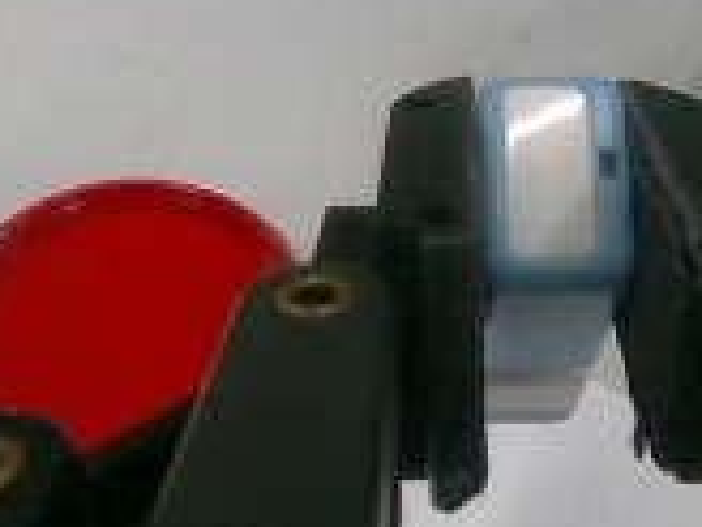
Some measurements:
How far is the small light-blue block at pixel (550, 220) from where the picture was taken?
9.9 centimetres
Is point (199, 237) set back farther from the camera than point (562, 19)? Yes or no?
No
the depth at point (199, 340)?
20.6 centimetres
What's the distance to point (601, 220) from the camera position?
9.9 centimetres
